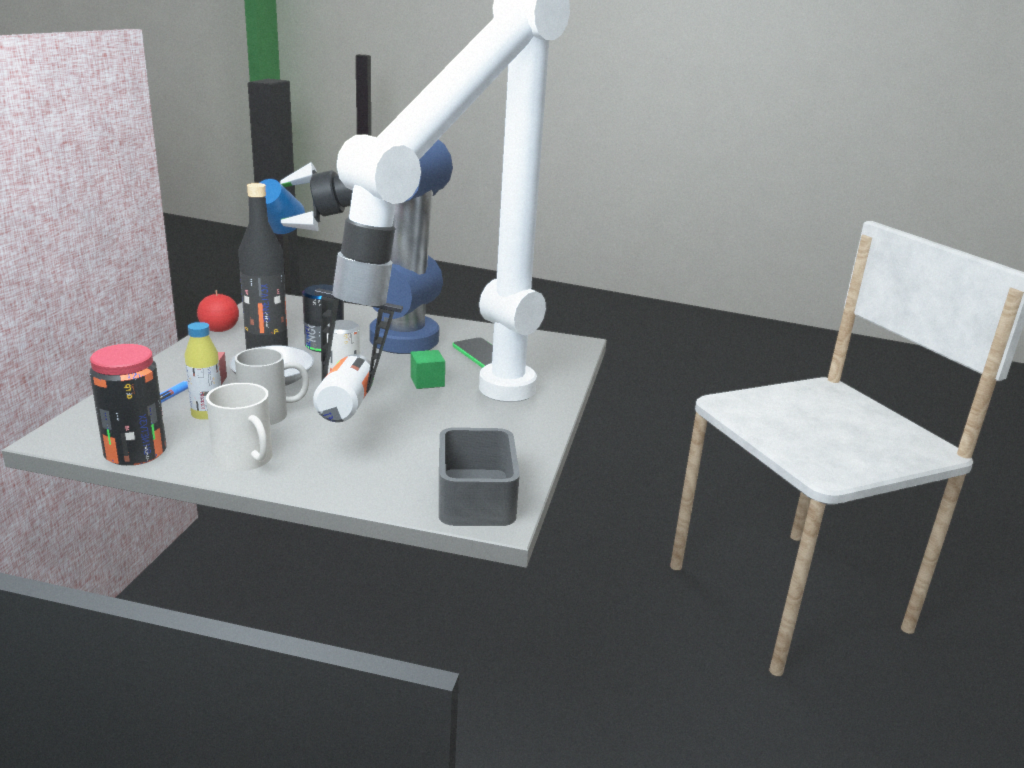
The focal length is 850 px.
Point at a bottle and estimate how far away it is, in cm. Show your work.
Location: (262, 277)
Endpoints: (240, 267), (283, 263)
Size in pixels = √((283 - 240)² + (267 - 263)²) = 43 px
True size ≈ 7.3 cm
Distance = focal length × true size / size in pixels = 850 × 7.3 / 43 = 144.3 cm
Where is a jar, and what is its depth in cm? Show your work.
Location: (128, 404)
Endpoints: (119, 344), (136, 464)
Size in pixels = √((136 - 119)² + (464 - 344)²) = 121 px
True size ≈ 16.7 cm
Distance = focal length × true size / size in pixels = 850 × 16.7 / 121 = 117.3 cm
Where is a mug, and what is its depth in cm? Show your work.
Location: (239, 426)
Endpoints: (236, 383), (242, 470)
Size in pixels = √((242 - 236)² + (470 - 383)²) = 87 px
True size ≈ 12.8 cm
Distance = focal length × true size / size in pixels = 850 × 12.8 / 87 = 125.1 cm
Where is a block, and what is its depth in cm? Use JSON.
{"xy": [427, 369], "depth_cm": 145.7}
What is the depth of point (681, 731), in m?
1.651
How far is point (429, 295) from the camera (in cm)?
160.7
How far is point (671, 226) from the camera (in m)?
3.832
